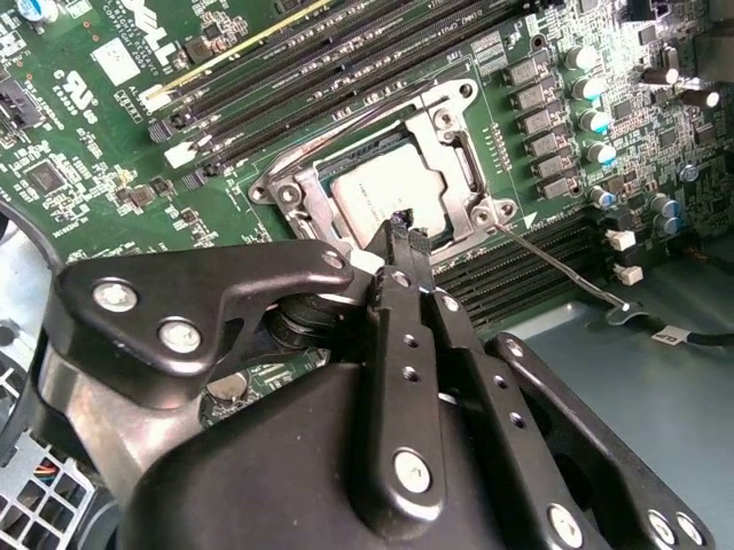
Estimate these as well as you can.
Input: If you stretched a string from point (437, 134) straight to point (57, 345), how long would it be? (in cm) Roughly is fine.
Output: ~15 cm
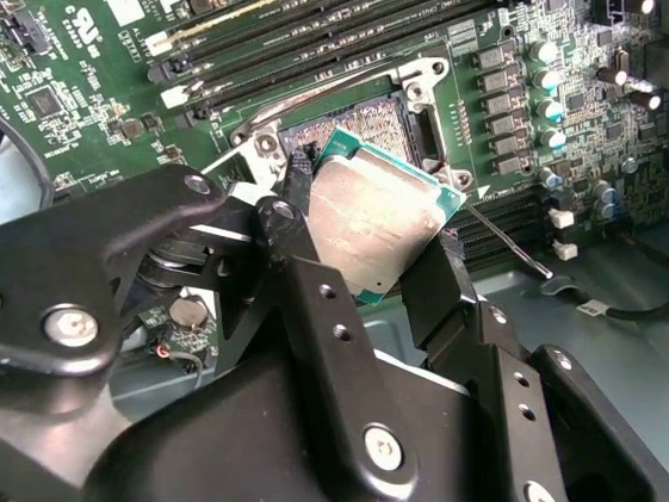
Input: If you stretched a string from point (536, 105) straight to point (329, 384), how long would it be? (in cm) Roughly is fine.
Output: ~19 cm
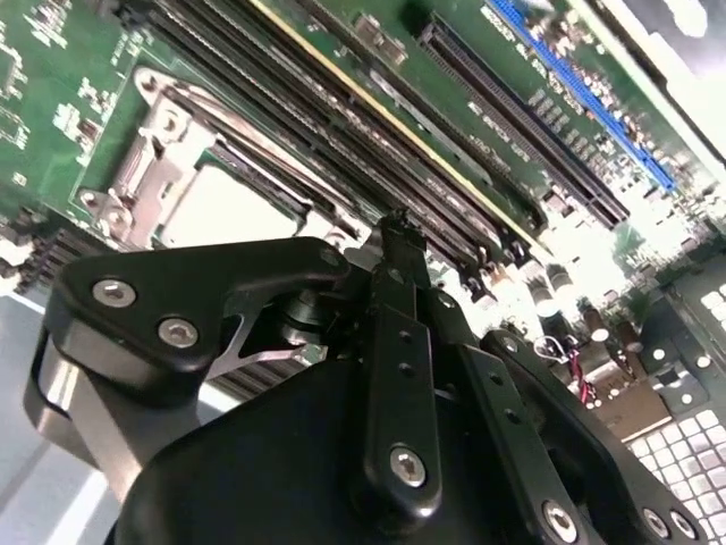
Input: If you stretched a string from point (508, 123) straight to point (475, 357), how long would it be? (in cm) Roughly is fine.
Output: ~8 cm
